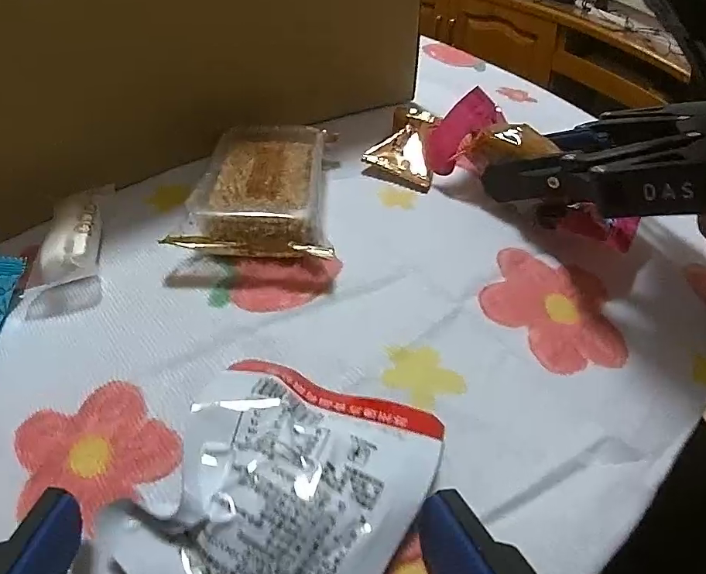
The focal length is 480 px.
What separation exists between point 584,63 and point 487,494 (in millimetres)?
1368

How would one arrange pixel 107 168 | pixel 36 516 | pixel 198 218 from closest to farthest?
pixel 36 516, pixel 198 218, pixel 107 168

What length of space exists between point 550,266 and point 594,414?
0.075 metres

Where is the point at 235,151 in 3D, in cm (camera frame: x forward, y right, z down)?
(21.3, -5.2, -6.5)

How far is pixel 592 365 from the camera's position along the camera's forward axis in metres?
0.161

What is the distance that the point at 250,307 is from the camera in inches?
6.53

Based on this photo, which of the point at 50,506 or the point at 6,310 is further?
the point at 6,310

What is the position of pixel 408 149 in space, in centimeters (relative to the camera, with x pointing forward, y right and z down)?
(24.4, 3.1, -7.2)

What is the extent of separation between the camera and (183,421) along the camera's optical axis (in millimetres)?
129

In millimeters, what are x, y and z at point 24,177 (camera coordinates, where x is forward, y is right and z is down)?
(180, -148, -58)

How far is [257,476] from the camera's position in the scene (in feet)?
0.339

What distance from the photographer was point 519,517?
11.7 cm

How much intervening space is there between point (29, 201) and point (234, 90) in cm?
11.9

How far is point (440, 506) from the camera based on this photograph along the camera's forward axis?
0.333 feet

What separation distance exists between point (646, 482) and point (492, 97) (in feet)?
1.028

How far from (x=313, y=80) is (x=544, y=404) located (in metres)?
0.212

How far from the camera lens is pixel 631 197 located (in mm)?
153

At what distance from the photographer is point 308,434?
11.3 cm

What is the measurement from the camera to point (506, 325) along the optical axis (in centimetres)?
17.0

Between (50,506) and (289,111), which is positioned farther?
(289,111)

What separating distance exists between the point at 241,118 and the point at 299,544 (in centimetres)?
22.0

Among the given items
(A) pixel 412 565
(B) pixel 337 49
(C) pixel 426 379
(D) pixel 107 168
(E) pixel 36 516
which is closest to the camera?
(E) pixel 36 516
